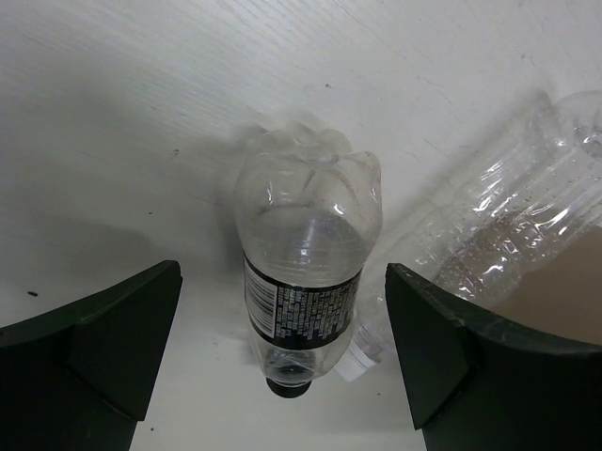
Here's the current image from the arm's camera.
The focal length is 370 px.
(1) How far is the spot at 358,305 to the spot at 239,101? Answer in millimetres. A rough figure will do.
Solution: 137
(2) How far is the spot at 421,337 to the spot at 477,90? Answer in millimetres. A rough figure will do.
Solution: 153
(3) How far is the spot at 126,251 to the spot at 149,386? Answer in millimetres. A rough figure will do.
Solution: 74
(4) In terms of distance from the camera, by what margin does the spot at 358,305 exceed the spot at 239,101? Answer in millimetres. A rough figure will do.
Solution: 68
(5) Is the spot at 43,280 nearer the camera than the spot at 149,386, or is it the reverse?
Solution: spot at 149,386
